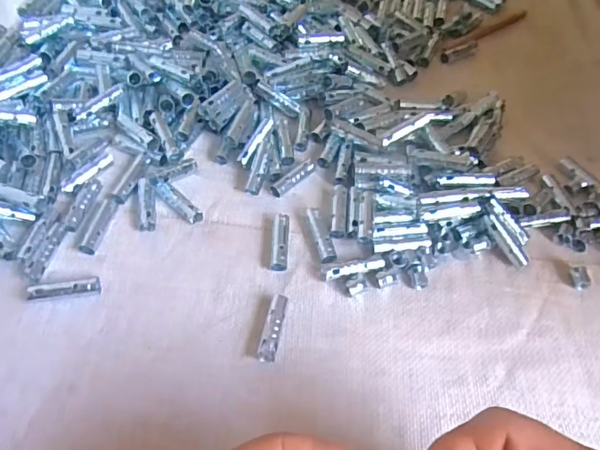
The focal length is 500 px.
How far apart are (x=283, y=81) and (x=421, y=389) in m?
0.246

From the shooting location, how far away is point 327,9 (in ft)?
1.491

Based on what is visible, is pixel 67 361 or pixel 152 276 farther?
pixel 152 276

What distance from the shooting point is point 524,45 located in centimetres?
46.5

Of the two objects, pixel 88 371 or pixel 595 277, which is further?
pixel 595 277

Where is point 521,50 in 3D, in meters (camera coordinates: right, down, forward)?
(0.204, -0.161, 0.460)

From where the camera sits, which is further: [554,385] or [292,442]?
[554,385]

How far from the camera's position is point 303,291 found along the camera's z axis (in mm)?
307

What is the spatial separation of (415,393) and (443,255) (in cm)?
9.3

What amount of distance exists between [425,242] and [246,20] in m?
0.253

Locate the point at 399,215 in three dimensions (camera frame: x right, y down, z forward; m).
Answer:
(0.067, -0.006, 0.333)

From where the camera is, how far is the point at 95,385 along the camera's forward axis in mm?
267

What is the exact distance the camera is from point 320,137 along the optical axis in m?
0.377

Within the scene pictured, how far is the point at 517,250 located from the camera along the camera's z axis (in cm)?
31.9

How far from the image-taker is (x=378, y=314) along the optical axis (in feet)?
0.990

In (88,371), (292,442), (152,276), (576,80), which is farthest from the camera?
(576,80)

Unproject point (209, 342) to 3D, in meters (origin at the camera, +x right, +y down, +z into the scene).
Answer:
(-0.052, 0.067, 0.285)

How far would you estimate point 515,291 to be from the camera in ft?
1.046

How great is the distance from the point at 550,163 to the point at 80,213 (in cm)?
34.2

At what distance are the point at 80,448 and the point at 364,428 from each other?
144mm

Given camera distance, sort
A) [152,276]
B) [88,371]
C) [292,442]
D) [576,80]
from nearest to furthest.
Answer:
[292,442] → [88,371] → [152,276] → [576,80]

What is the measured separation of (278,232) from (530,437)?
189mm

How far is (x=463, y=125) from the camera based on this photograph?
392mm
